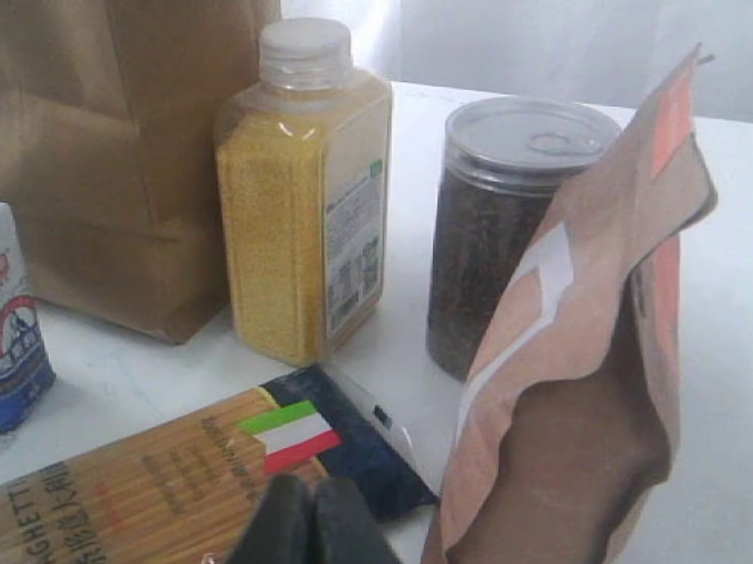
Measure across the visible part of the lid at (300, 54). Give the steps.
Actual span ≈ 4.0 cm
Endpoints: (259, 54), (349, 54)
Apparent span = 349 − 259 = 90 px
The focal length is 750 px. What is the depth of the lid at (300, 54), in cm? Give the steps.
Distance = focal length × actual span ÷ apparent span = 750 × 4.0 ÷ 90 = 33.3 cm
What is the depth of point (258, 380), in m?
0.381
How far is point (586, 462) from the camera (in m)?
0.226
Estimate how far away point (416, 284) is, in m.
0.454
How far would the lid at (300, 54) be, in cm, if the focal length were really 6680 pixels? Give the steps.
Distance = focal length × actual span ÷ apparent span = 6680 × 4.0 ÷ 90 = 296.9 cm
